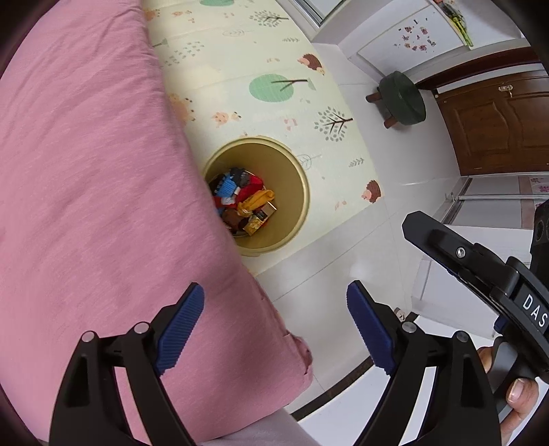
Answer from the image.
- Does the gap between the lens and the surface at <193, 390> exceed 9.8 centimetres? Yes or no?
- yes
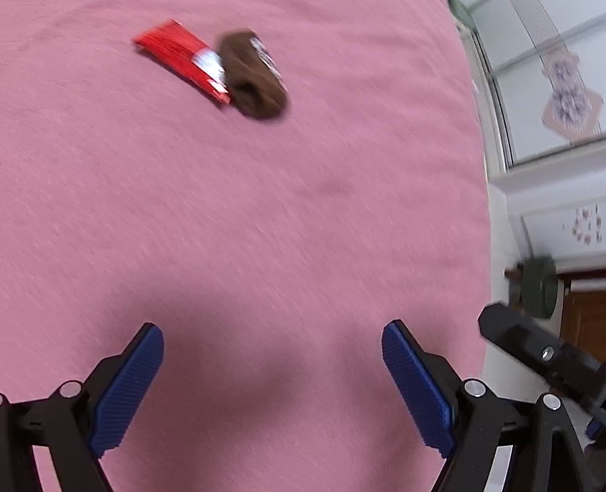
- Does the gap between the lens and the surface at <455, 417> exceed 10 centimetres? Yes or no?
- no
